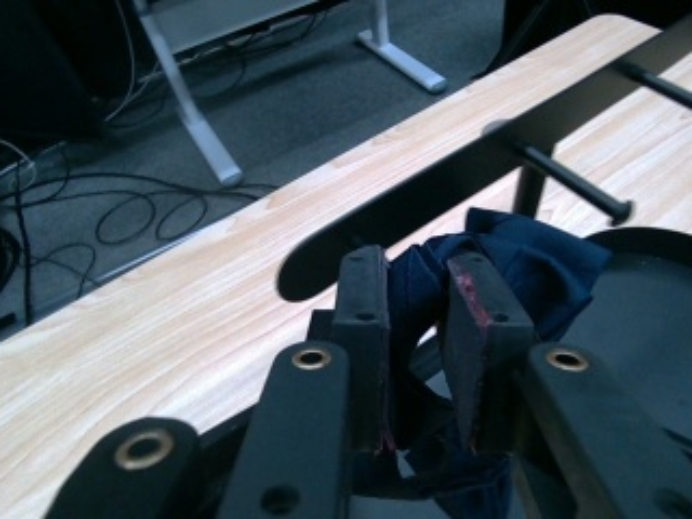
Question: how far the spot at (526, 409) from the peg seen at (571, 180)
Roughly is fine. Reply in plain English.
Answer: roughly 9 cm

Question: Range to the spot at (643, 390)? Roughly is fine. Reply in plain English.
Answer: I'd say 27 cm.

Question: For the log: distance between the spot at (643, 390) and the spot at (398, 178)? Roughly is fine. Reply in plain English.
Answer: My estimate is 25 cm.

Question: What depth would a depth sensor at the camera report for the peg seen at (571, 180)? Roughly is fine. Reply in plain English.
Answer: Approximately 14 cm.

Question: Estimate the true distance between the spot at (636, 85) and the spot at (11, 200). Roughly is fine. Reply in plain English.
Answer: Estimated: 168 cm.

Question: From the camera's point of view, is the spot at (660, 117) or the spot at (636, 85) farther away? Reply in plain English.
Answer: Farther: the spot at (660, 117)

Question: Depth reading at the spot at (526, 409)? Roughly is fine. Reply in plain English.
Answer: The camera is 7 cm from the spot at (526, 409).

